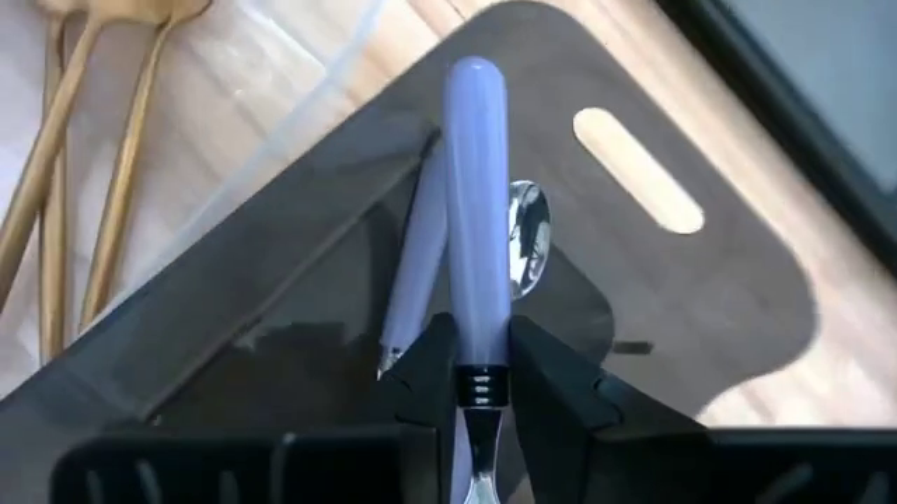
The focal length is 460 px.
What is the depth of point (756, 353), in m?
0.233
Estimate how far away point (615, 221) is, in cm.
22.5
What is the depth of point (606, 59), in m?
0.250
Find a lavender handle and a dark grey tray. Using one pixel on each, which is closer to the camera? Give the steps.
Lavender handle: at (474, 114), depth ≈ 10.7 cm
Dark grey tray: at (234, 349), depth ≈ 15.9 cm
Depths: 10.7 < 15.9
Closer to the camera: lavender handle
